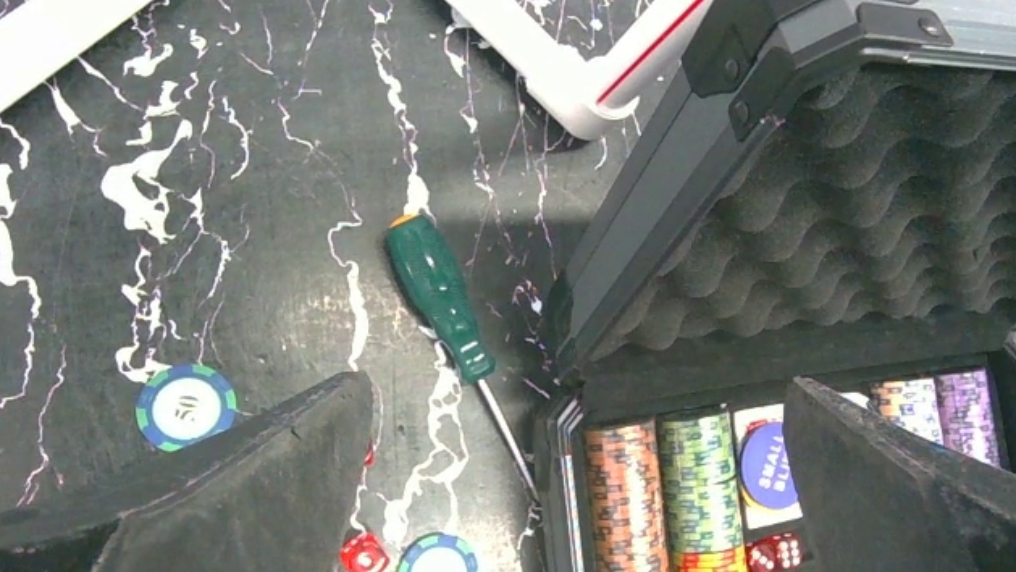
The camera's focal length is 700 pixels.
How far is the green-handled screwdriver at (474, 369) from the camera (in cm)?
35.8
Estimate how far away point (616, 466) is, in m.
0.339
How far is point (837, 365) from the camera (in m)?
0.381
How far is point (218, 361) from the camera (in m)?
0.320
